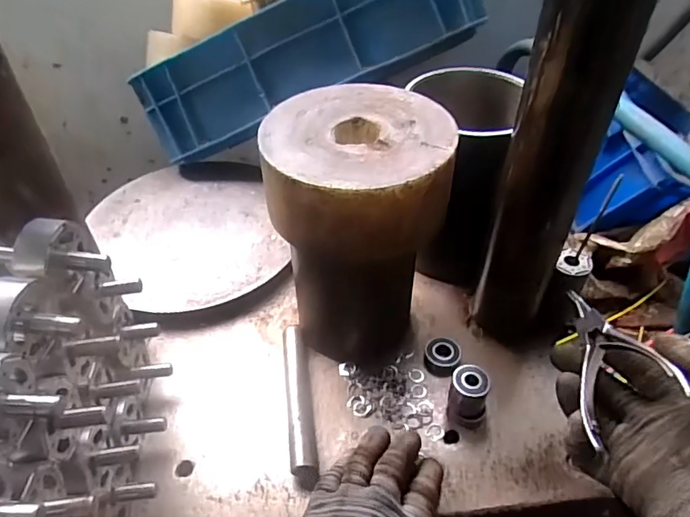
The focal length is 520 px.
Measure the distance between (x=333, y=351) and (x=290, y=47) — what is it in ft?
1.201

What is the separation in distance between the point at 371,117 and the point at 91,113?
2.415 ft

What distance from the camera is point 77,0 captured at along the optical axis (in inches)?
32.76

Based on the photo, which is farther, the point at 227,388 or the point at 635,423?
the point at 227,388

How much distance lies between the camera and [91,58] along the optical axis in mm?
889

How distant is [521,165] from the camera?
39.7 centimetres

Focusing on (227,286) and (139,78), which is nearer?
(227,286)

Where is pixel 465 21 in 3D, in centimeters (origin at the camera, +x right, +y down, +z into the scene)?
(14.0, -27.5, 60.3)

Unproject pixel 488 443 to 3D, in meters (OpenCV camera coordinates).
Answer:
(0.122, 0.157, 0.440)

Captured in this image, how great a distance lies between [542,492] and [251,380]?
0.267 meters

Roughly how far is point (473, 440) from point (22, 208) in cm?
39.4

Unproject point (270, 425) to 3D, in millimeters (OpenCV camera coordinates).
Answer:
(-66, 147, 459)

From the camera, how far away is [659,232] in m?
0.629

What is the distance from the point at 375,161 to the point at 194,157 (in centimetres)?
38.7

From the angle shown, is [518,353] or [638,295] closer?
[518,353]

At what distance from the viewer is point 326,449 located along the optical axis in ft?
1.425

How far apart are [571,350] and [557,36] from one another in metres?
0.224

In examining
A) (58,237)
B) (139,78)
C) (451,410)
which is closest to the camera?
(58,237)

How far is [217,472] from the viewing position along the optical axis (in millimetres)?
428

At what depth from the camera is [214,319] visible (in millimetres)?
537

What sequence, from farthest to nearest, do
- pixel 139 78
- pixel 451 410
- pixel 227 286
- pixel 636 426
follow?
1. pixel 139 78
2. pixel 227 286
3. pixel 451 410
4. pixel 636 426

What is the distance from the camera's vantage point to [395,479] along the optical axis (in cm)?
37.0

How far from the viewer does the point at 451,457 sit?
0.432 metres
